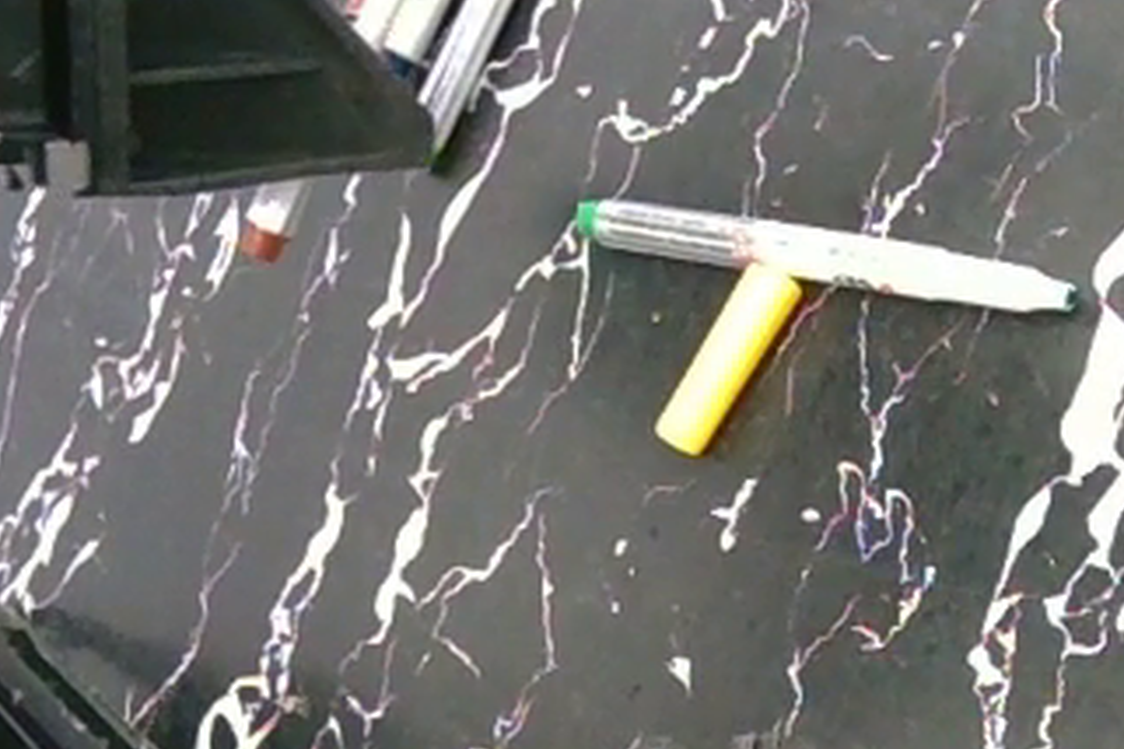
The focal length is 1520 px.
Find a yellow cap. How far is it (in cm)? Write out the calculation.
Pixel: (761, 299)
Edge pixels: (678, 450), (778, 273)
Size in the image = √((778 - 678)² + (450 - 273)²) = 203 px
Real size ≈ 4.2 cm
Depth = focal length · real size / size in the image = 1520 · 4.2 / 203 = 31.4 cm
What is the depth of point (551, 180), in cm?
37.0
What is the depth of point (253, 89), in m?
0.31
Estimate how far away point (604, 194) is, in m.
0.36
